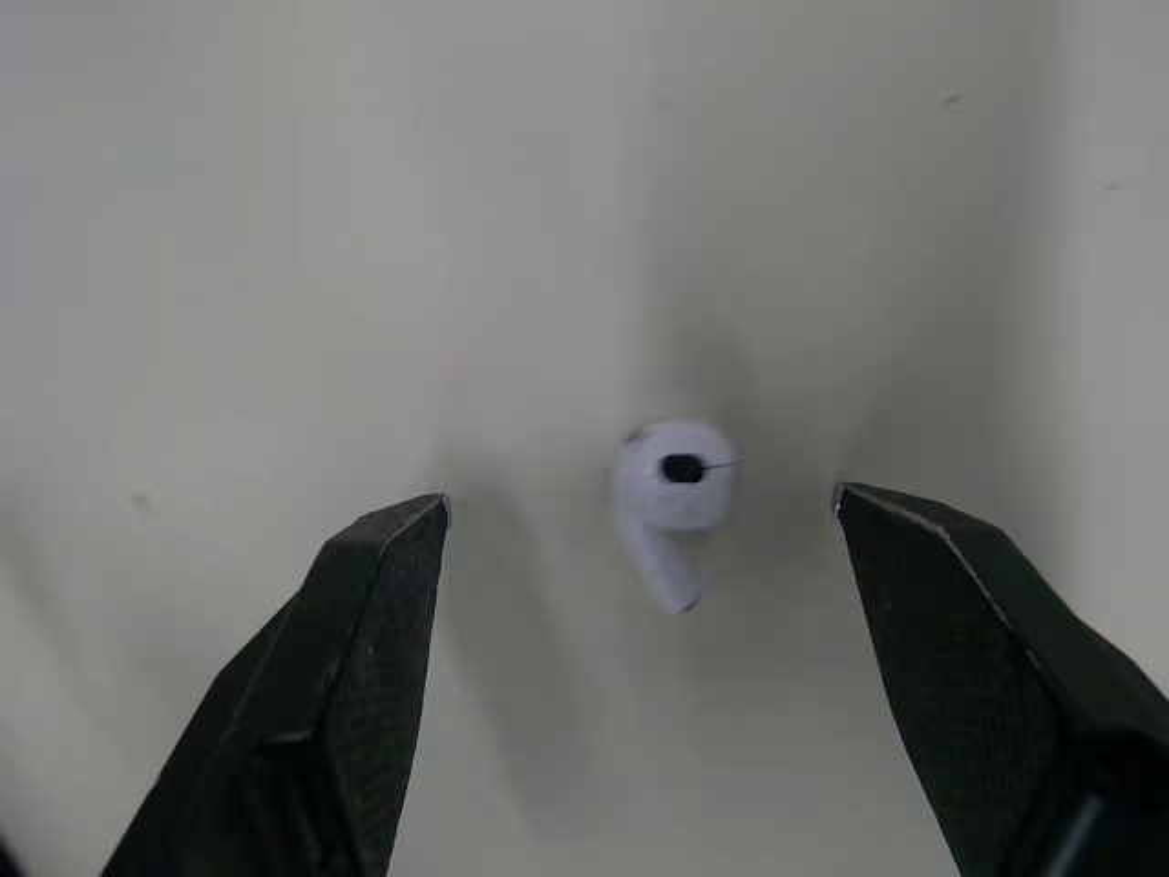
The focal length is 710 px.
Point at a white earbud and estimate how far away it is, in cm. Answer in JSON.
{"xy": [676, 464], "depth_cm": 9.9}
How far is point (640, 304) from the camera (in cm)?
9.5
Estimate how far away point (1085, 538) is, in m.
0.100
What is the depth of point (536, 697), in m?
0.117
